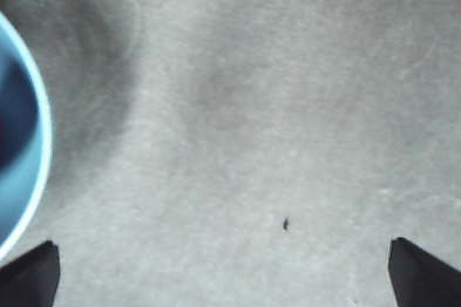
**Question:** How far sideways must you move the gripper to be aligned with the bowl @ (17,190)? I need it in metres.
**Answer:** 0.084 to the left

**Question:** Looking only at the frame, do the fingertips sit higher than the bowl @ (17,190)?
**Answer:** no

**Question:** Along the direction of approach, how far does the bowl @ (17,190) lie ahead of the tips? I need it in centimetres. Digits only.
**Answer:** 8.4

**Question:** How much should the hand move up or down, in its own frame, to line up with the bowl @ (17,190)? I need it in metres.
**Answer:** 0.027 down

